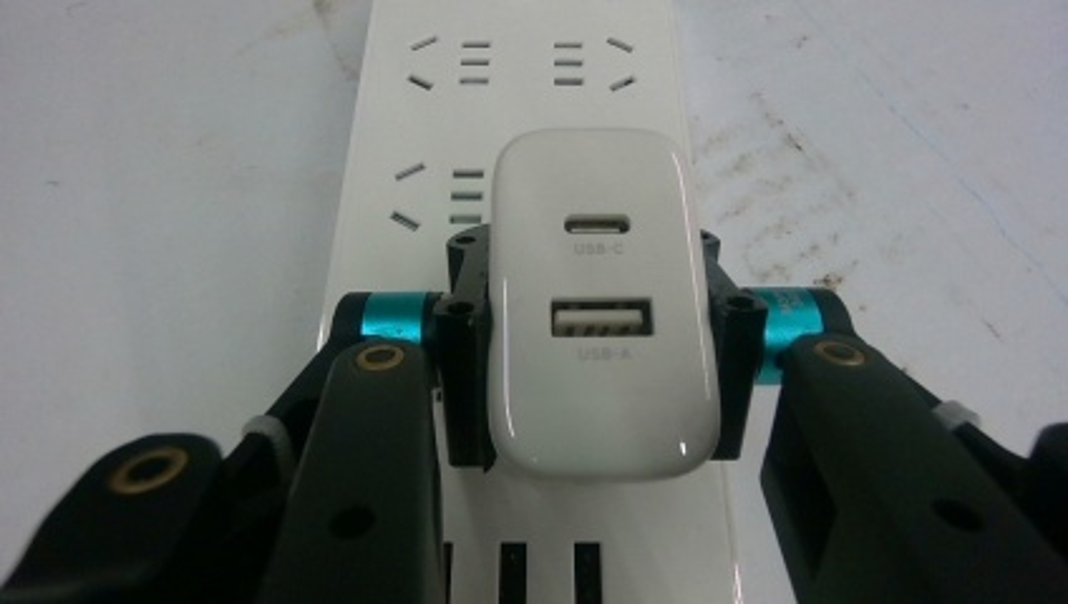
(1) If the robot picked up the power strip and set it down at the white UGREEN charger, would the object move farther from the camera or closer to the camera?
Solution: Closer.
(2) which way does the white UGREEN charger move in the image to get to the power strip, up or down?
Solution: Up.
(3) Hey, can you tell me if the white UGREEN charger is narrower than 5cm?
Solution: Yes.
